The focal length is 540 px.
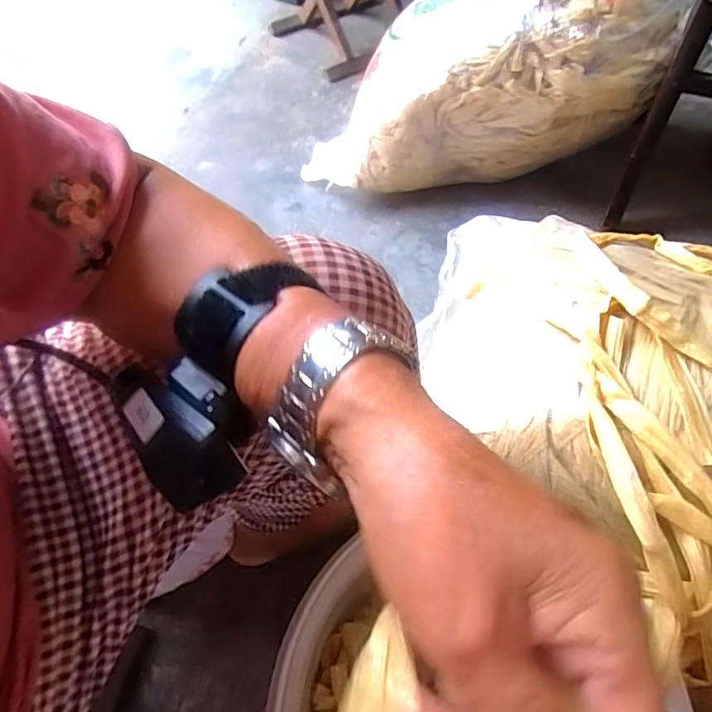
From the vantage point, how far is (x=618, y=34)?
2.205 ft

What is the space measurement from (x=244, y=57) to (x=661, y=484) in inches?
49.54

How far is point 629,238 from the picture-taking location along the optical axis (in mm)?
656

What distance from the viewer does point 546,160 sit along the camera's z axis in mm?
857

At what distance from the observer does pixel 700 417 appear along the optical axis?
459mm

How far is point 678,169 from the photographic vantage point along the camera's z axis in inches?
38.60

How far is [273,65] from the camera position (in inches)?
47.58

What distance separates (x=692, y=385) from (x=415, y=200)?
0.616m

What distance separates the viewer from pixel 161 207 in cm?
25.4

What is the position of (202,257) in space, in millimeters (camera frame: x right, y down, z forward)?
(-65, -43, 236)

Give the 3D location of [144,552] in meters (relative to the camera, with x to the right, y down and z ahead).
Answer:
(-0.110, 0.102, 0.308)

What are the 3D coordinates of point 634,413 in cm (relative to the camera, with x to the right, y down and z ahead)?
(24.8, 5.0, 46.2)

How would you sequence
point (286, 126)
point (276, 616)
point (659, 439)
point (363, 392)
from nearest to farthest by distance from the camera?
point (363, 392) < point (659, 439) < point (276, 616) < point (286, 126)

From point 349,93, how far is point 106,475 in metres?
1.058

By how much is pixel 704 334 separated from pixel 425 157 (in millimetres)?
520

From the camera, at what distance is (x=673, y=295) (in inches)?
21.15

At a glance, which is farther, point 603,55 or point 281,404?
point 603,55

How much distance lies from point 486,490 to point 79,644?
266 millimetres

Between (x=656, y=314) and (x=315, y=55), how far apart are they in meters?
1.093

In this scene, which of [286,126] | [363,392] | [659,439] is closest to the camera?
[363,392]

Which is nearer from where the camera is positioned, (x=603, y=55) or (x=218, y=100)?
(x=603, y=55)

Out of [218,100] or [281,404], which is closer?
[281,404]

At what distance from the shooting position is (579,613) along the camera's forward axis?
0.475ft
